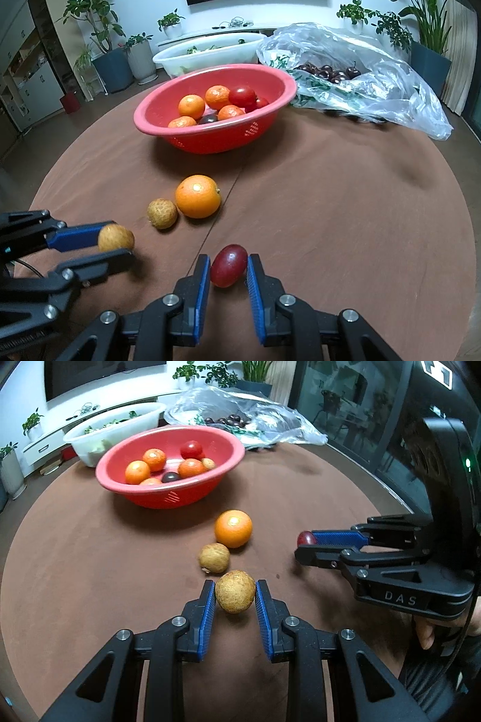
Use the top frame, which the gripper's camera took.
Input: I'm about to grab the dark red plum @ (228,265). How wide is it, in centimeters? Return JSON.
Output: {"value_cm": 1.8}
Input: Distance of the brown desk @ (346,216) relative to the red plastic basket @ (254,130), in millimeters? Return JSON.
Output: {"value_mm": 118}
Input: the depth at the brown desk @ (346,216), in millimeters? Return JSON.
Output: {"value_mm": 159}
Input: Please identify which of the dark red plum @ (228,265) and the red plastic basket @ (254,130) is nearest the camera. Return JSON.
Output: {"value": "dark red plum"}
